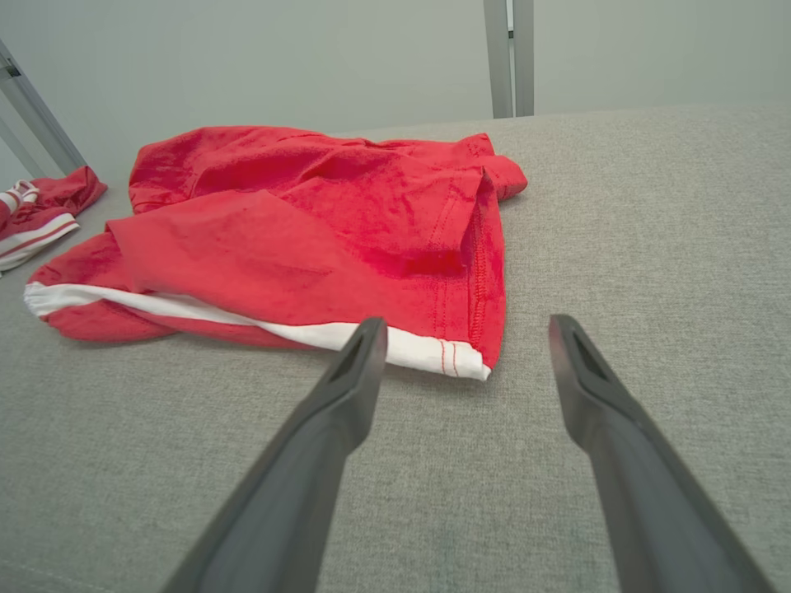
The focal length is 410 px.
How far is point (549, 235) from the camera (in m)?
0.259
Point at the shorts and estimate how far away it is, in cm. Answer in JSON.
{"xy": [305, 231], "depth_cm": 23.2}
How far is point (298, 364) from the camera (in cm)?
21.9
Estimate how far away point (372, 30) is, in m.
0.688
